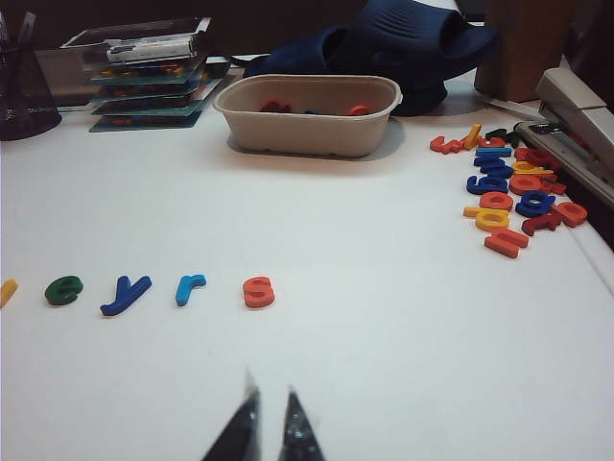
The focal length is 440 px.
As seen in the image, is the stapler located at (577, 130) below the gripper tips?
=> No.
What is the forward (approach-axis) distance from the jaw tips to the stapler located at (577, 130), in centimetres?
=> 30.6cm.
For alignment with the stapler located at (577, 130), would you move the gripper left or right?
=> Right.
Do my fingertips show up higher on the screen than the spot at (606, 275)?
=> No.
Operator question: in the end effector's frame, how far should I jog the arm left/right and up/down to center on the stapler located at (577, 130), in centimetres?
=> Right 22.8cm / down 4.2cm.
